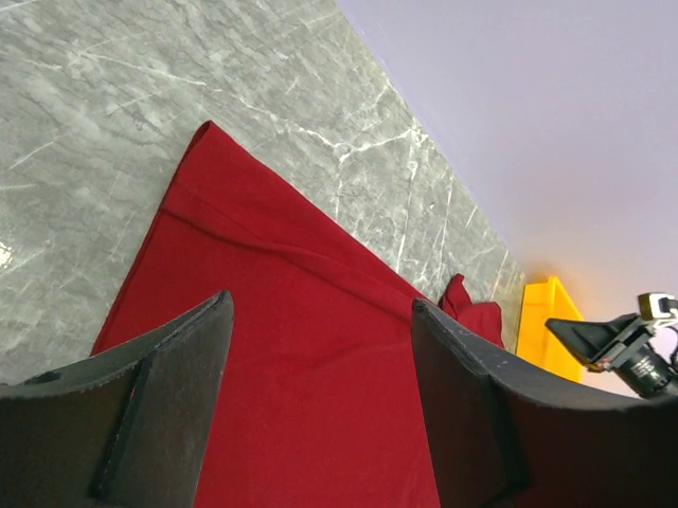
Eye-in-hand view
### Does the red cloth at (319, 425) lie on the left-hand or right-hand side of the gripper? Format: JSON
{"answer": "left"}

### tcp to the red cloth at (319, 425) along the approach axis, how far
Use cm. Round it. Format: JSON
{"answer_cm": 5}

